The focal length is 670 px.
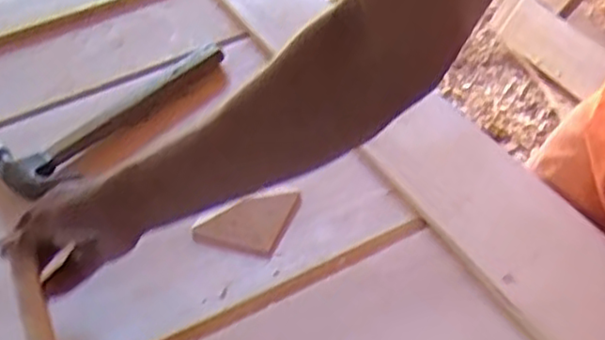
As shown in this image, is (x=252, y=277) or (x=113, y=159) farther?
(x=113, y=159)

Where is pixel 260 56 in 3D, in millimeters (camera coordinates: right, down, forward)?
(-60, -162, 963)

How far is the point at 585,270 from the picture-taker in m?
0.637

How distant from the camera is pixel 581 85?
186.1cm

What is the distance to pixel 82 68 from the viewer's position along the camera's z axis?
0.941m

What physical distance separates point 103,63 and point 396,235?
0.513m

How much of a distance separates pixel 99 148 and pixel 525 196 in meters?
0.486

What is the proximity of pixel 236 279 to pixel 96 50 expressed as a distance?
1.558ft

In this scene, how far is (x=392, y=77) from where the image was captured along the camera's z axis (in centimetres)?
47.3

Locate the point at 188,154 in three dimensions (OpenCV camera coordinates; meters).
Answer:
(-0.089, -0.012, 0.523)

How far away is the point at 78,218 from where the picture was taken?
0.568 m

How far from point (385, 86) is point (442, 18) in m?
0.064

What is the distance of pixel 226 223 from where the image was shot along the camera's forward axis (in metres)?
0.694

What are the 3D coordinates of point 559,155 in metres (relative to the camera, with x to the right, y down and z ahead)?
(0.264, -0.015, 0.705)

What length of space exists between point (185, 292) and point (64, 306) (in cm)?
11.1

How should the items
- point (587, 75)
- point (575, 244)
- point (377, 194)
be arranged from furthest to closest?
point (587, 75) > point (377, 194) > point (575, 244)

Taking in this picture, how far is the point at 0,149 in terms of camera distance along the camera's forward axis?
79.6 centimetres

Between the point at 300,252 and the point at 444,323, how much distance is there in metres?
0.158

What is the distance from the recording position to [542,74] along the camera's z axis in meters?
1.901

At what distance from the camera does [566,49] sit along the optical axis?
6.215 feet

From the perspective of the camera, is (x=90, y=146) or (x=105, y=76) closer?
(x=90, y=146)

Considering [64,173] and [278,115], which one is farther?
[64,173]

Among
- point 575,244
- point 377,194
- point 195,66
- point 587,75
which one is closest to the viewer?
point 575,244
